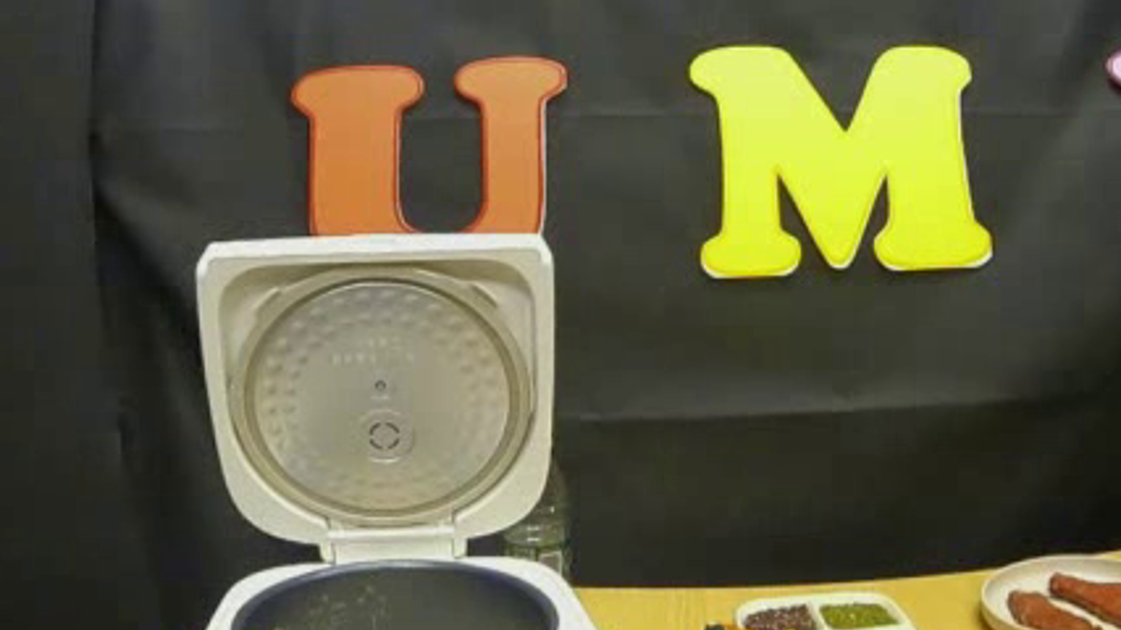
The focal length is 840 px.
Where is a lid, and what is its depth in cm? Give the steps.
Pixel: (381, 326)
Edge pixels: (210, 400), (549, 392)
Apparent span = sqrt((549 - 210)^2 + (400 - 392)^2) = 339 px
Physical span ≈ 22.4 cm
Depth = focal length * physical span / apparent span = 840 * 22.4 / 339 = 55.5 cm
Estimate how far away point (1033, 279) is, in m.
0.822
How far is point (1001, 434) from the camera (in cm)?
82.8
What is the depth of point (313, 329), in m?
0.510
